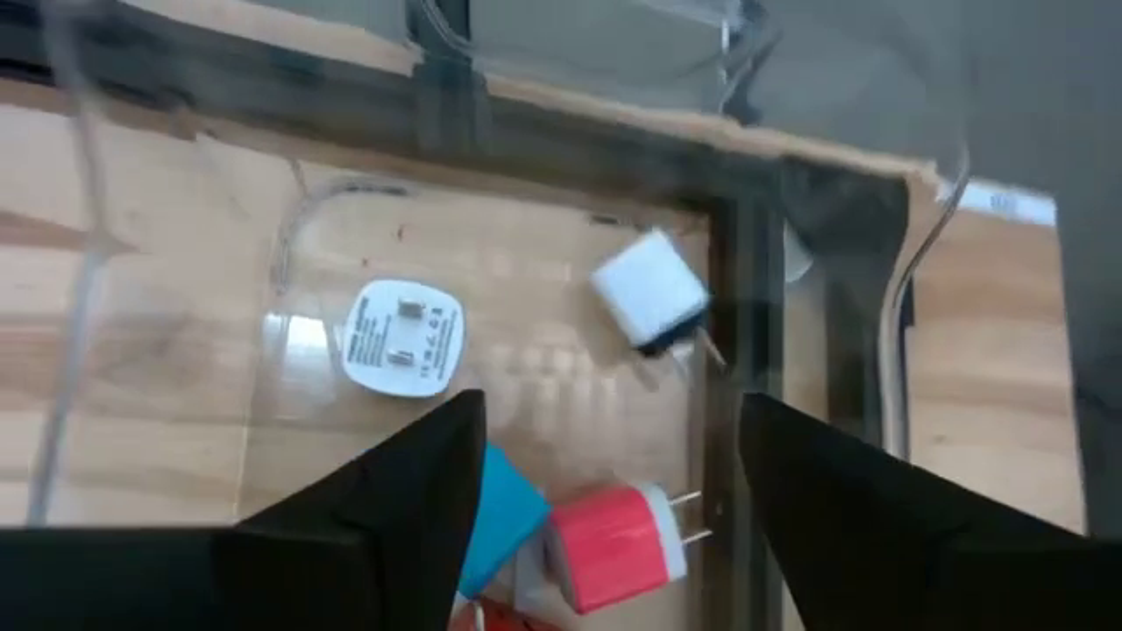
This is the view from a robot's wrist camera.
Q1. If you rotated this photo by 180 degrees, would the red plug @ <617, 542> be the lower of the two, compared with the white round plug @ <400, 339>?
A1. No.

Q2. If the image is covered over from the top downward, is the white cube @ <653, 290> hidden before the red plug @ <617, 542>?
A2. Yes.

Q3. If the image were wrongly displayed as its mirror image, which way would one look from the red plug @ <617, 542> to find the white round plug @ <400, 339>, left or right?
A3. Right.

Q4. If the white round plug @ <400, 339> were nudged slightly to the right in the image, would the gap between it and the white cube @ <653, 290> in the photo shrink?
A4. Yes.

